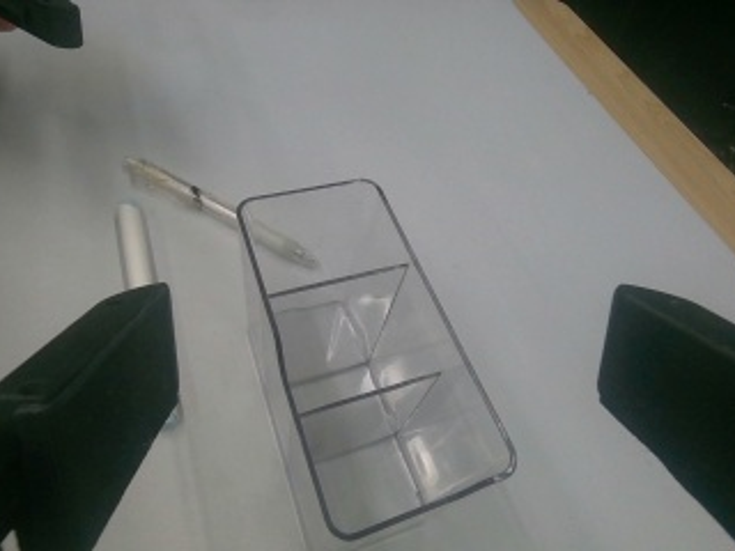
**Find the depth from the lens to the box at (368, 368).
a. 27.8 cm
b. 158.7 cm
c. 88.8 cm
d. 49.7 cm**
a

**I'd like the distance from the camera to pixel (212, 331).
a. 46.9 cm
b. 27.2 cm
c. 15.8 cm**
b

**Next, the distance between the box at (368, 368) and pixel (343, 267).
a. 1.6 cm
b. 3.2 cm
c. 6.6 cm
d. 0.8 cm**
c

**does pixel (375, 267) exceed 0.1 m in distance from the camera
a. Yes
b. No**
a

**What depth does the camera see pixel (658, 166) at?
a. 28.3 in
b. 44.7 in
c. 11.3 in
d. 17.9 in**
d

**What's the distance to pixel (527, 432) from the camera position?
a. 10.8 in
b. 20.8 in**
a

